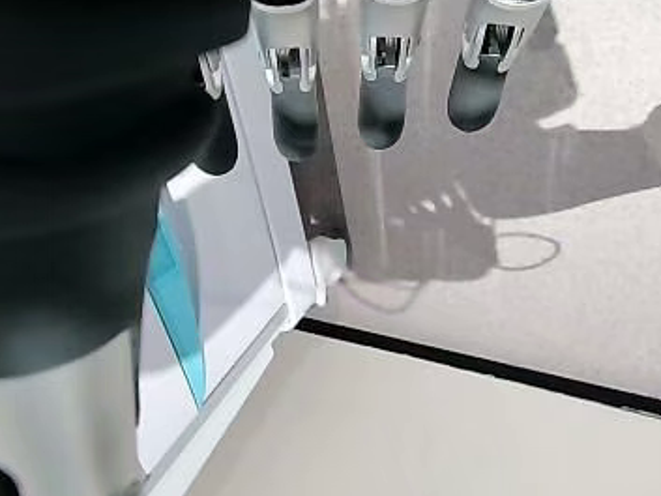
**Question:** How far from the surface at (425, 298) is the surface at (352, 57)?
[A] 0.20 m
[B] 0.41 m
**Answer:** [B]

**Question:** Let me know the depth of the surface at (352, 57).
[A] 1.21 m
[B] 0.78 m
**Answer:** [B]

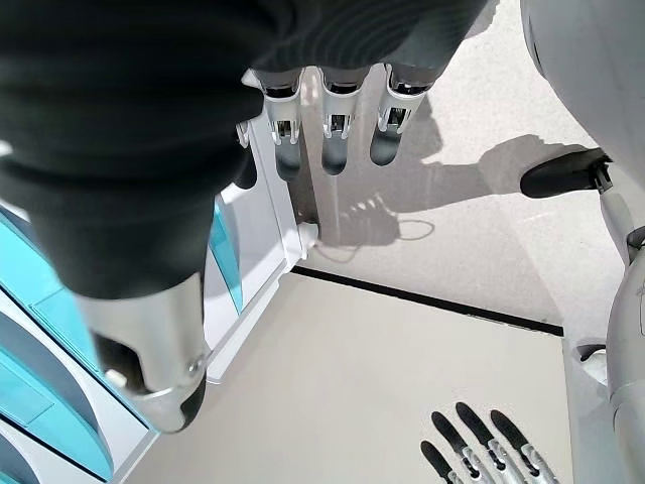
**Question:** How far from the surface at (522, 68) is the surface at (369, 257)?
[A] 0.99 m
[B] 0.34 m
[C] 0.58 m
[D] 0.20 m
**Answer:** [C]

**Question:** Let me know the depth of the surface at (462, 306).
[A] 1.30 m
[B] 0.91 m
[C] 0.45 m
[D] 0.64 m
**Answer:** [B]

